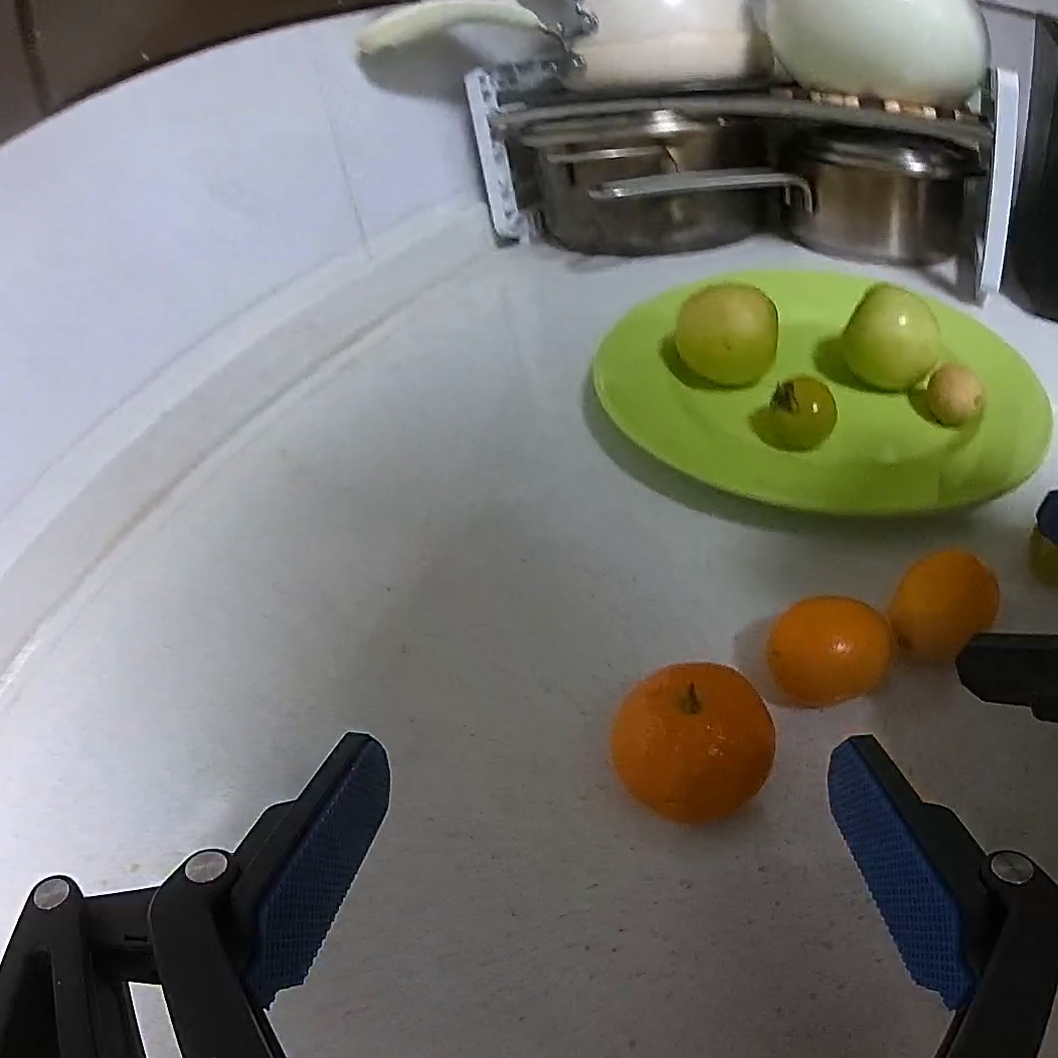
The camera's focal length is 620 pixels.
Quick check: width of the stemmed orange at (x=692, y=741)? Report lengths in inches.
It measures about 1.6 in.

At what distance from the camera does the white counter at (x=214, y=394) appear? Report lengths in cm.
The white counter at (x=214, y=394) sits about 31.2 cm away.

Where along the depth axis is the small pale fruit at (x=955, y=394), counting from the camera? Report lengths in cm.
Roughly 22.7 cm.

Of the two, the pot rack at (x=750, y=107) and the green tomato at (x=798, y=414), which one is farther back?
The pot rack.

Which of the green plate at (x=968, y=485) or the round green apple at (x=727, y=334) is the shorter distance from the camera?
The green plate is nearer.

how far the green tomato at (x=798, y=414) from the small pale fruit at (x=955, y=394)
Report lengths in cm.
About 7.8 cm.

